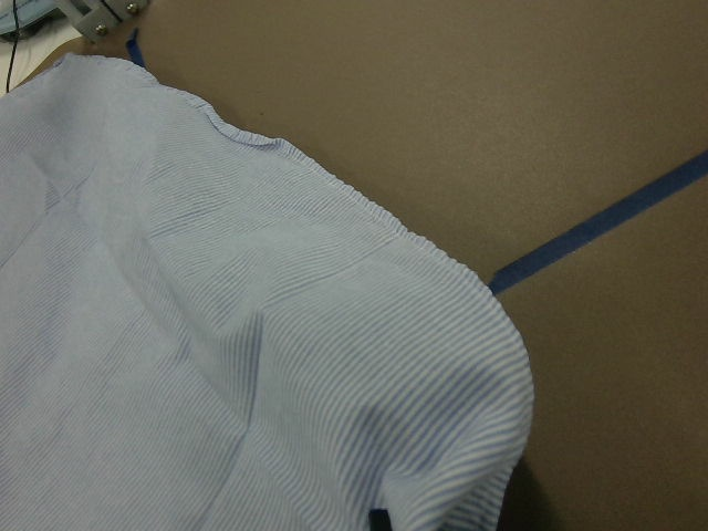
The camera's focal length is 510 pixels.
The spot at column 322, row 332 appears at a camera distance of 18.2 centimetres.
The distance between the lens and the spot at column 370, row 103 is 31.2 centimetres.
Along the camera's viewing axis, the spot at column 531, row 56 is 28.4 centimetres out.
The depth of the spot at column 660, row 457 is 18.9 centimetres.
Along the camera's viewing axis, the spot at column 495, row 267 is 24.2 centimetres out.
Between the spot at column 398, row 331 and the spot at column 527, row 345, the object deeper in the scene is the spot at column 527, row 345.
